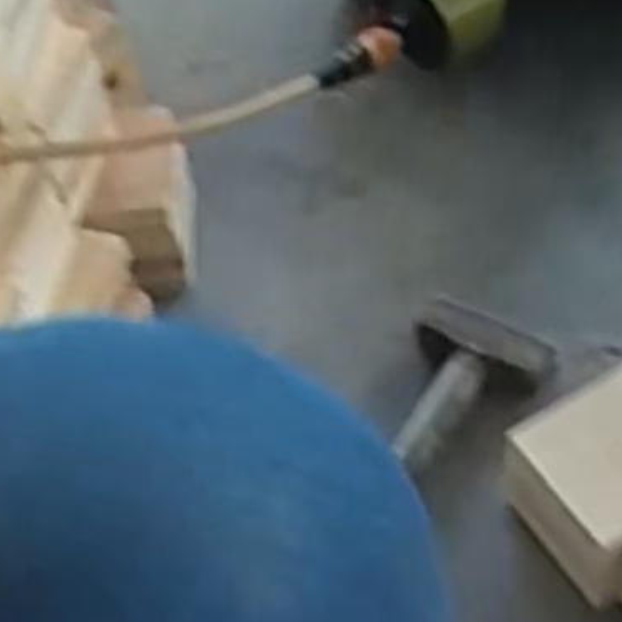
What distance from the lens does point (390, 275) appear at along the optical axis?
1046mm

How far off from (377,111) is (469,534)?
381mm

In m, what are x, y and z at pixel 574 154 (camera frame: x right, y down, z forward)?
(0.198, -0.117, 1.001)

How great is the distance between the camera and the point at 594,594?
0.782 m

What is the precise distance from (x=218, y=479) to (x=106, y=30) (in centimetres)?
79.9

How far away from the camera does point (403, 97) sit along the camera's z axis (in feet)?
3.523

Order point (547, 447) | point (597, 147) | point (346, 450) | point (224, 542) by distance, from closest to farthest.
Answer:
point (224, 542)
point (346, 450)
point (547, 447)
point (597, 147)

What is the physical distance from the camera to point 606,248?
3.161ft

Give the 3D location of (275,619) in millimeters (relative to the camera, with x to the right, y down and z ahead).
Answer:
(-7, 61, 261)

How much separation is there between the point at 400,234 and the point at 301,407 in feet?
2.470

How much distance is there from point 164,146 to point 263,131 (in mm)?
110

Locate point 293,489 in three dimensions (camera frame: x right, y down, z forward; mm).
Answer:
(-4, 37, 273)

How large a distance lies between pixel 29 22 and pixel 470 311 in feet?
1.109

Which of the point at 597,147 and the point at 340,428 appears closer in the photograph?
the point at 340,428

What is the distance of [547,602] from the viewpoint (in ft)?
2.672

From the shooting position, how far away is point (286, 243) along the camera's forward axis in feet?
3.424

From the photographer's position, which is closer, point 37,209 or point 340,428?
point 340,428

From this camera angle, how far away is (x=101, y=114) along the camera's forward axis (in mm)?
910

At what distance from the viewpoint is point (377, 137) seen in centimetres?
104.5

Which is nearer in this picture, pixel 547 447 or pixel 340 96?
pixel 547 447

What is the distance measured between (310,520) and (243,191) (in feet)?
2.508

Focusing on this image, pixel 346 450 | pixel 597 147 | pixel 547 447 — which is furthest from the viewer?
pixel 597 147

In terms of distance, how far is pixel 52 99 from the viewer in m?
0.847
